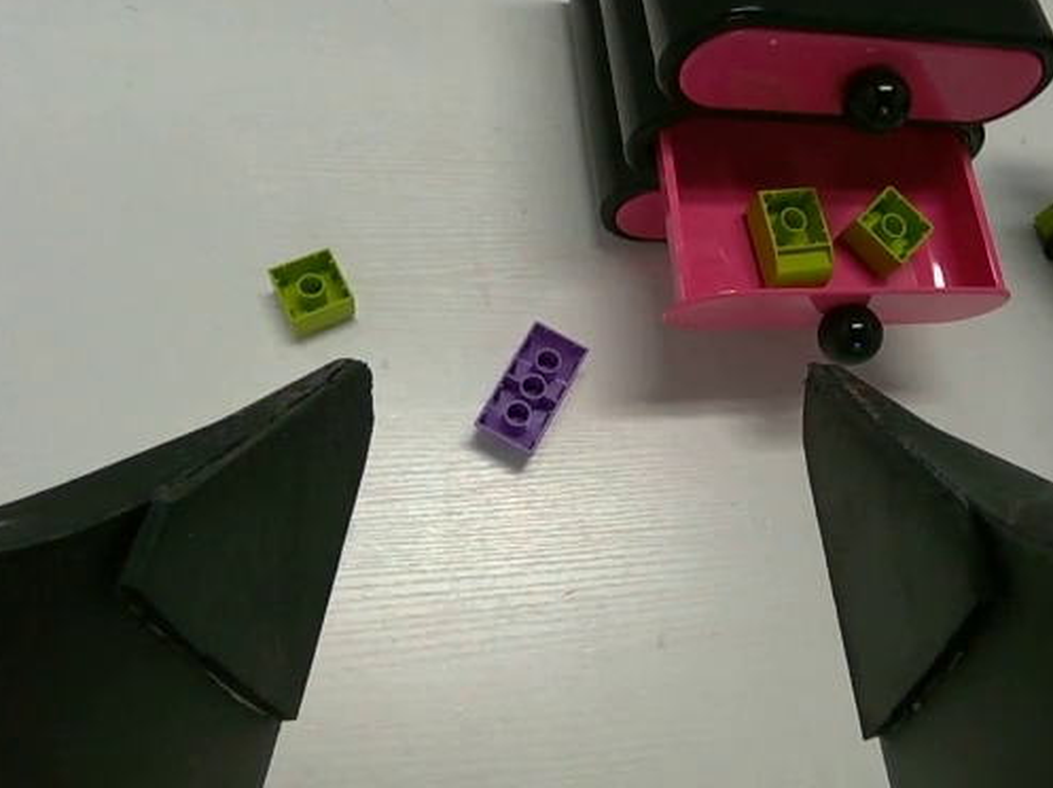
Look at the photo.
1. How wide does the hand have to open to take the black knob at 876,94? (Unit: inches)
1.1 inches
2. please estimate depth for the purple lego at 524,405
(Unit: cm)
40.6 centimetres
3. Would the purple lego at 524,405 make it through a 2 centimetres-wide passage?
nope
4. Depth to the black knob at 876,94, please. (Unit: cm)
36.4 centimetres
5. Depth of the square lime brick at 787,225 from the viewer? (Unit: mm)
419 millimetres
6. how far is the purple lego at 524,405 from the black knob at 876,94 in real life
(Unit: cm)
21.7 centimetres
